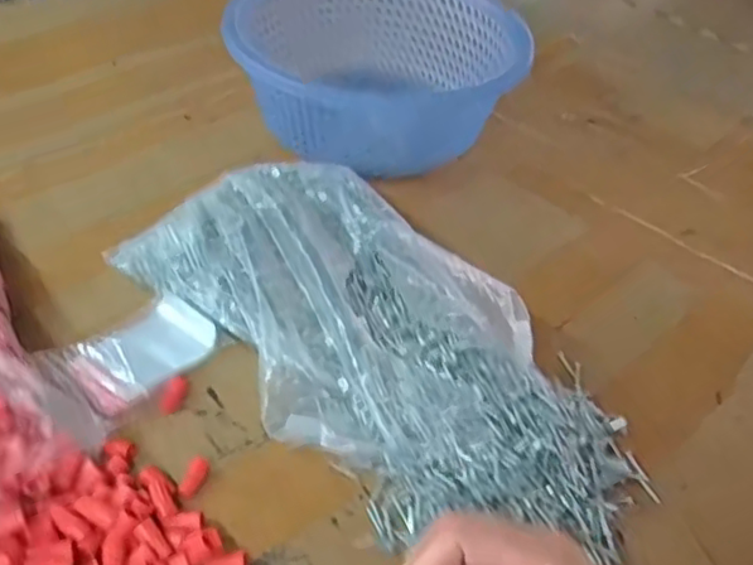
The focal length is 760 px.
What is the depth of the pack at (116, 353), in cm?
49.4
